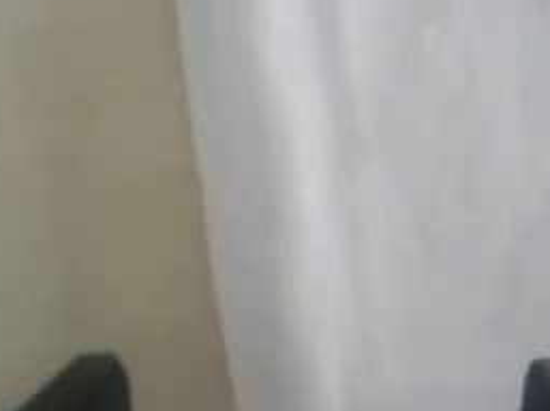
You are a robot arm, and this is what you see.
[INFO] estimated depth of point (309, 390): 0.15 m.
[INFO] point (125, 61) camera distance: 0.13 m.
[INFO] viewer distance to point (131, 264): 0.14 m.
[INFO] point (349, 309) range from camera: 0.15 m.
